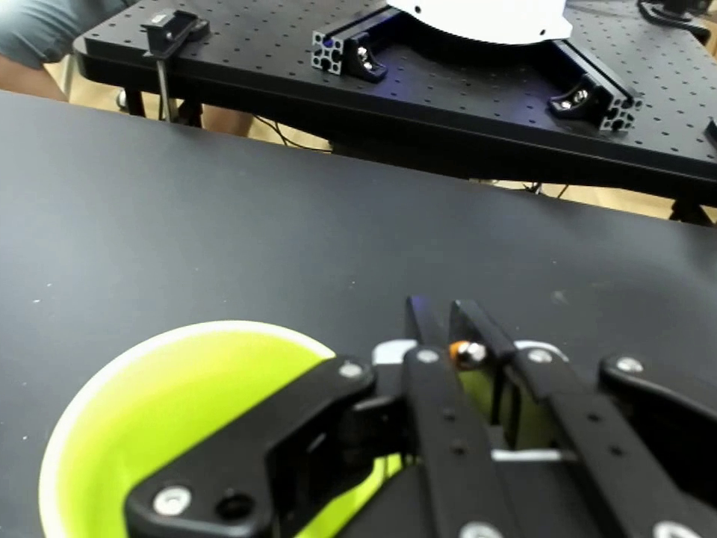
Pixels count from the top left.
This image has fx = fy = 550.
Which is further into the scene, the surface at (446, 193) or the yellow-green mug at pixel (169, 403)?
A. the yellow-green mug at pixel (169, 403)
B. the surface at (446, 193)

B

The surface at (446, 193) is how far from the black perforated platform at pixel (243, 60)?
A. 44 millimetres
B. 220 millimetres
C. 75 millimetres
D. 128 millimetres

B

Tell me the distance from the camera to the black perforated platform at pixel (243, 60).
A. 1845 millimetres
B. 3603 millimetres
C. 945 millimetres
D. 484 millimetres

D

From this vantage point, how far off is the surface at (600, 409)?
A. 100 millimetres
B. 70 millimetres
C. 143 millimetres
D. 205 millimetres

A

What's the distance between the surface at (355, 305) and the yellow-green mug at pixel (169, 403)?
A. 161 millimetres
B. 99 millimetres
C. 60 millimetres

A

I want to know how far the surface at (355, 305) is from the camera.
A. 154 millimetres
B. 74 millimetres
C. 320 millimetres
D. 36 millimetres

C

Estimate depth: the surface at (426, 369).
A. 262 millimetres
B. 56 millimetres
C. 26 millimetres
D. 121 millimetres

D

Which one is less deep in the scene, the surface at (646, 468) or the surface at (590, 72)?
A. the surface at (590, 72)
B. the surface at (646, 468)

B

